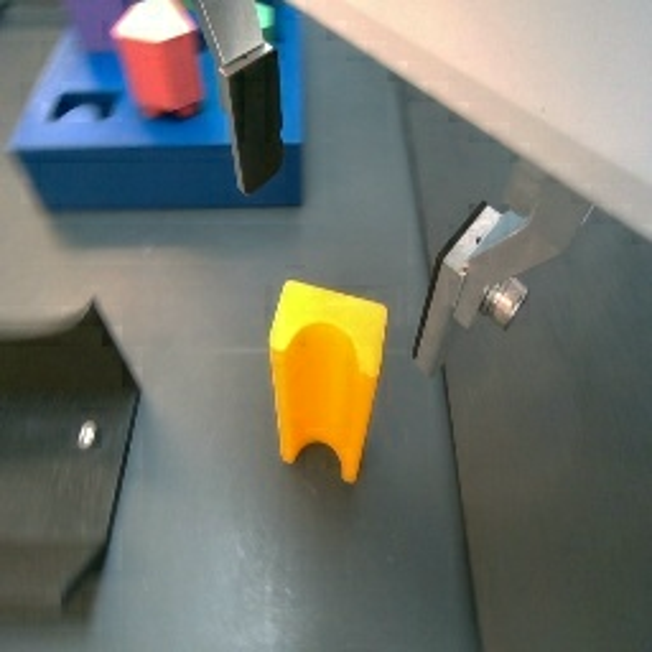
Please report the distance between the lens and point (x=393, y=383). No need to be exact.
28 cm
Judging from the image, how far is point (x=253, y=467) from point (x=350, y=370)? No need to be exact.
10 cm
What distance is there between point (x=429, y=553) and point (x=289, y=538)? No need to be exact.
8 cm
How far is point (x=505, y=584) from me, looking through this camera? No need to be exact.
20 cm
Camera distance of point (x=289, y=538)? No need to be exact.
23 cm
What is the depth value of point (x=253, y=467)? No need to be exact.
25 cm
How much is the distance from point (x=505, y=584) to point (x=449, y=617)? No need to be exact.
3 cm
